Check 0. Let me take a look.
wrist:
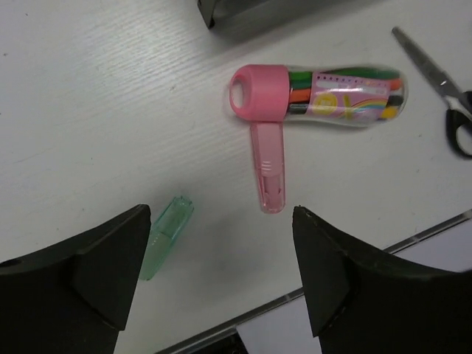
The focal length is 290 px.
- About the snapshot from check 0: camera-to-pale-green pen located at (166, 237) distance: 25.3 cm
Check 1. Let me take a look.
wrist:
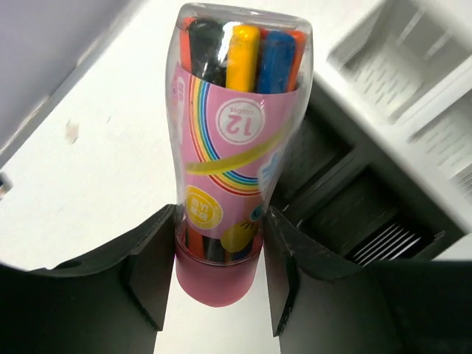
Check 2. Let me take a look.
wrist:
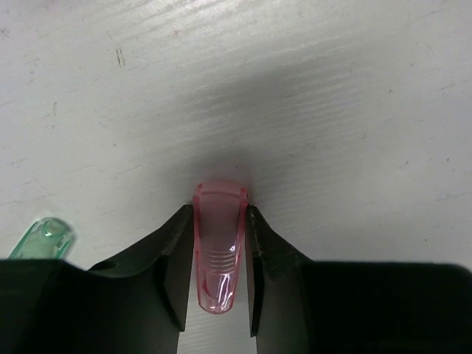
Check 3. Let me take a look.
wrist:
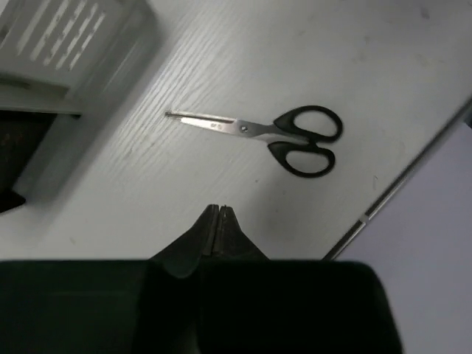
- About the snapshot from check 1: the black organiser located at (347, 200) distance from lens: 24.8 cm
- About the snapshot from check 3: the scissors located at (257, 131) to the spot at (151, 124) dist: 9.6 cm
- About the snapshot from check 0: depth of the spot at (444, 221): 30.7 cm
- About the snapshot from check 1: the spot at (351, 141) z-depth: 22.9 cm
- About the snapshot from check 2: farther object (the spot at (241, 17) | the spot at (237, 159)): the spot at (237, 159)
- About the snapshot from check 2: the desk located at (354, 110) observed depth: 12.9 cm
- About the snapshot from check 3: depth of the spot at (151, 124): 26.1 cm
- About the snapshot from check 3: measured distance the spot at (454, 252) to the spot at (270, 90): 24.2 cm
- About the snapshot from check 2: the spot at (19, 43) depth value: 12.3 cm
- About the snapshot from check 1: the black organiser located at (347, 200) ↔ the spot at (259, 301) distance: 20.9 cm
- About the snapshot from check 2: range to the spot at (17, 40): 12.2 cm
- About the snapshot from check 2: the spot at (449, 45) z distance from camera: 11.6 cm
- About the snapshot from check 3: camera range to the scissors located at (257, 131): 26.2 cm
